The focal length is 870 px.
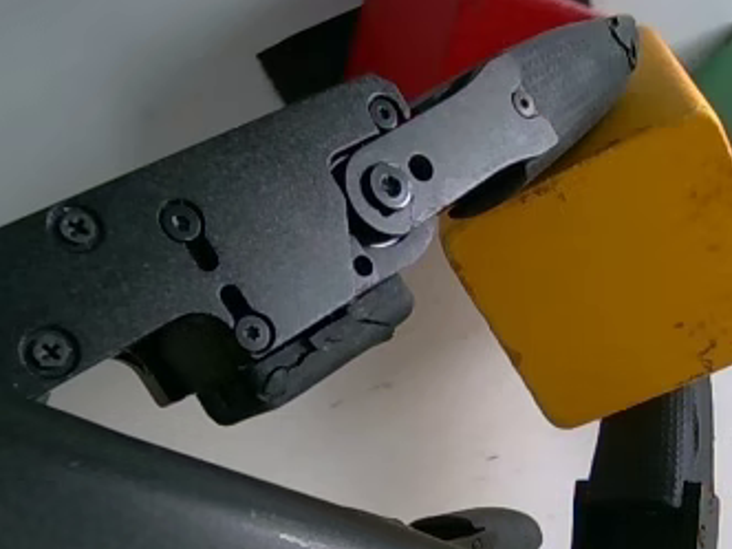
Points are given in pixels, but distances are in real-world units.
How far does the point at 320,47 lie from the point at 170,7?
0.032 meters

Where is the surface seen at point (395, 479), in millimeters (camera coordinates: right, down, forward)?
(9, 64, 269)

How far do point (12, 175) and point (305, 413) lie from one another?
9.6 centimetres

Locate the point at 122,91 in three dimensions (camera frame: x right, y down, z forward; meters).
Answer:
(-0.050, -0.038, 0.197)

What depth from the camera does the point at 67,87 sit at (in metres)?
0.193

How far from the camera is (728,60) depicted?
0.227m

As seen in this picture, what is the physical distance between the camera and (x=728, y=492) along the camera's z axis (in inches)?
12.50

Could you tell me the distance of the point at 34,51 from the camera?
7.45 inches

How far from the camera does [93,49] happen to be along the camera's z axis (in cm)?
19.2

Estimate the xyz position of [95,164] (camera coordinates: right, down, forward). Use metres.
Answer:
(-0.057, -0.023, 0.201)

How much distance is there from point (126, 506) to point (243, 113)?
0.509 feet

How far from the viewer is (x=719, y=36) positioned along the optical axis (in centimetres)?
23.3

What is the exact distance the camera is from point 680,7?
226mm

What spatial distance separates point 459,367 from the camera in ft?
0.844

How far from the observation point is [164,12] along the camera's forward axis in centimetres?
19.2
